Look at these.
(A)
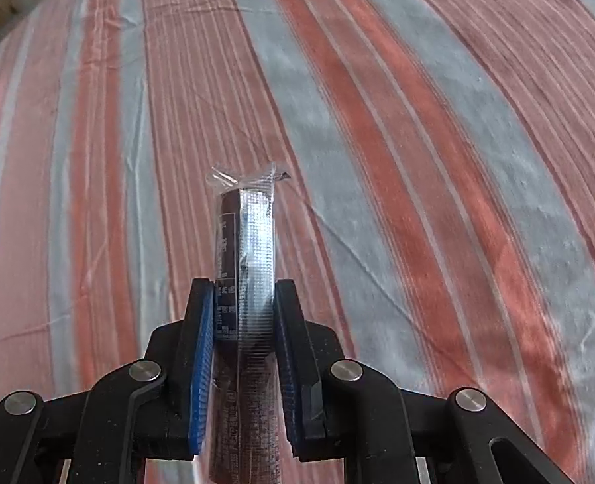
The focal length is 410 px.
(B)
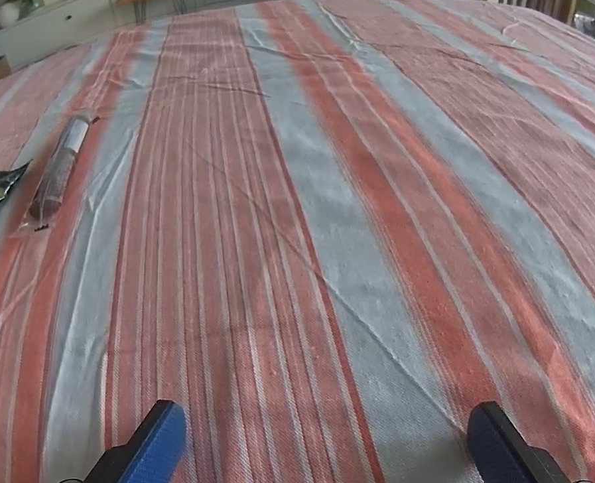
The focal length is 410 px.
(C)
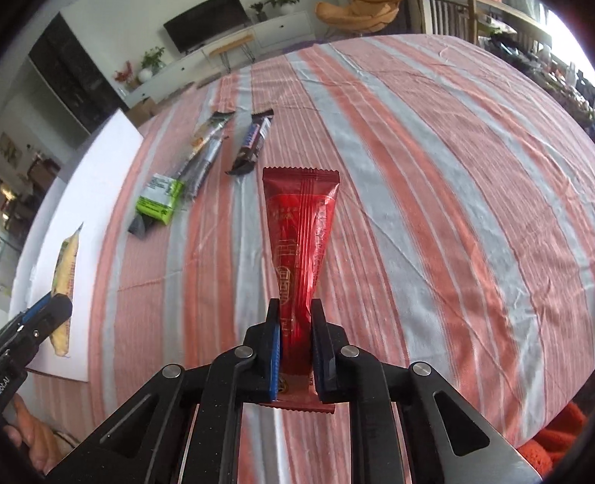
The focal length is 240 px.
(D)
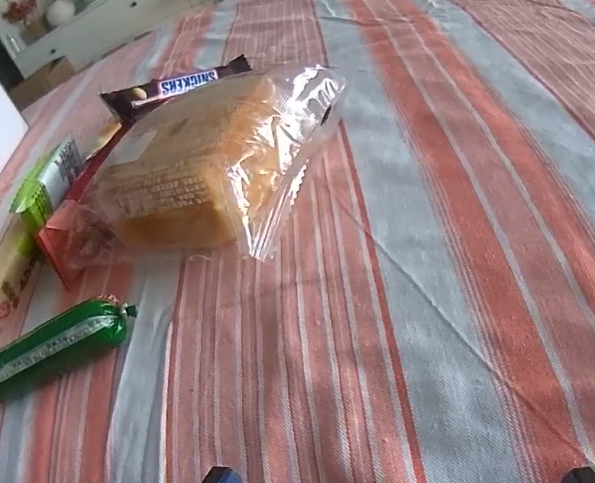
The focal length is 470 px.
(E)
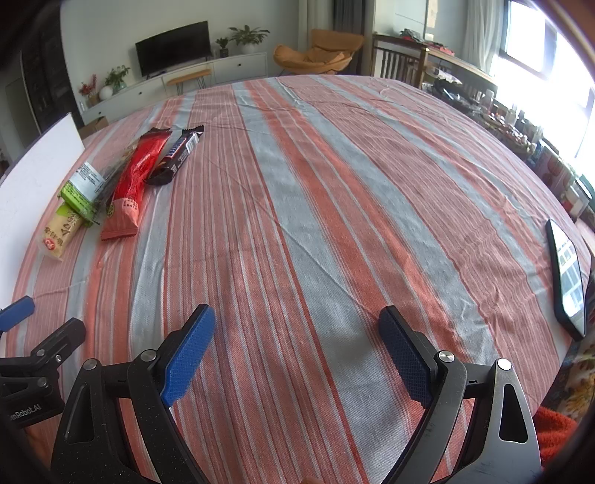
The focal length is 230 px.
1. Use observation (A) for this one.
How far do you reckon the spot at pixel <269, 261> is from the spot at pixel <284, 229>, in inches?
2.7 inches
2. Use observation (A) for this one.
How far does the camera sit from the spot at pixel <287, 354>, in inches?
3.7 inches
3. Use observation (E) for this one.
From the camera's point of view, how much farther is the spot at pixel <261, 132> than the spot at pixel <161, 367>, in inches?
7.3 inches
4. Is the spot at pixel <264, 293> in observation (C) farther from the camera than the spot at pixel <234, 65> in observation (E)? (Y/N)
N
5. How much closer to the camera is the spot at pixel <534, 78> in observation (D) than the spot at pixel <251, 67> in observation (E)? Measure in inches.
69.1 inches
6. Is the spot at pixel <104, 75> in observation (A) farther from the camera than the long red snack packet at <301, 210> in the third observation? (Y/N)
Y
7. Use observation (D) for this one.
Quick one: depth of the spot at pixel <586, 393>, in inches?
4.3 inches
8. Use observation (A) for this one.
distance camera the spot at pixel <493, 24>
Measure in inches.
7.1 inches
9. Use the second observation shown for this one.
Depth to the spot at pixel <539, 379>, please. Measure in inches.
4.5 inches
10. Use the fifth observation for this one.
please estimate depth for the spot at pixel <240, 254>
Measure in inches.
5.6 inches
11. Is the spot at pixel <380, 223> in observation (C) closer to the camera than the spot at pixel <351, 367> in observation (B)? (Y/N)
N
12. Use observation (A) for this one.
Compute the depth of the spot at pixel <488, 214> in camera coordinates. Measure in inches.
6.3 inches
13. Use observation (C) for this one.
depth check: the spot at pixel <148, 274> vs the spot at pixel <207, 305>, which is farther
the spot at pixel <148, 274>
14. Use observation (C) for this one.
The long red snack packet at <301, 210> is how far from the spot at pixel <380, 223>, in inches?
3.6 inches
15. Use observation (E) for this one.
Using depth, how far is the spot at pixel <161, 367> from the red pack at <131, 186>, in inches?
6.4 inches
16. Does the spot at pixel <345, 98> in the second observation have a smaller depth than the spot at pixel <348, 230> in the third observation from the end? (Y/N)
N
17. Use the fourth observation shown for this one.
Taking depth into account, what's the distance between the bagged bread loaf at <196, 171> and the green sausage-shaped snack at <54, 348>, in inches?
3.6 inches
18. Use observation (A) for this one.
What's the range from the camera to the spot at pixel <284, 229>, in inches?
7.6 inches
